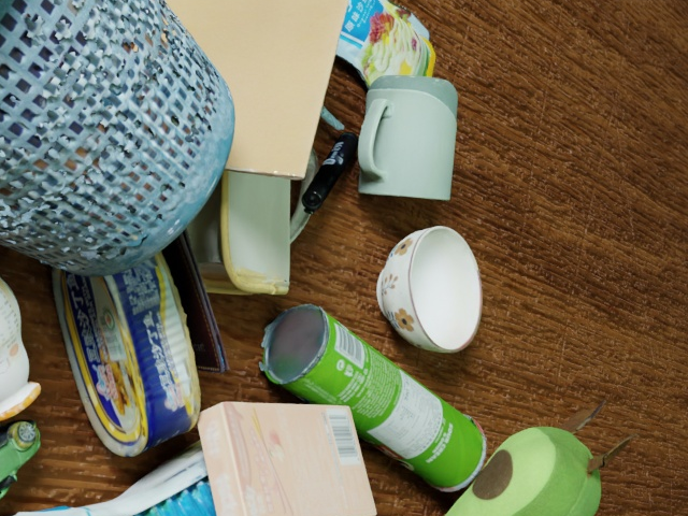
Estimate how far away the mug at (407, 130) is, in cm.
87.5
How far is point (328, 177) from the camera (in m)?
0.825
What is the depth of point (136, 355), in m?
0.619
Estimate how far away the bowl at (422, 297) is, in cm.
89.9
